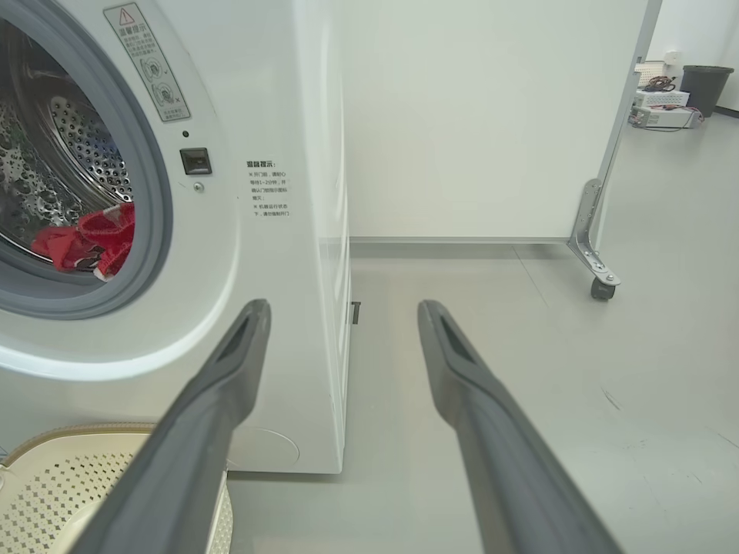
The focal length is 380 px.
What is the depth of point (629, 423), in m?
0.56
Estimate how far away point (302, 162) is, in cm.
26.4
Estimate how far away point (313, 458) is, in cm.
47.4
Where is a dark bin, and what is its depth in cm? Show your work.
Location: (707, 88)
Opposite edges: (682, 76), (721, 94)
Size in the image = sqrt((721 - 682)^2 + (94 - 76)^2) = 43 px
Real size ≈ 23.8 cm
Depth = focal length * real size / size in the image = 380 * 23.8 / 43 = 210.3 cm
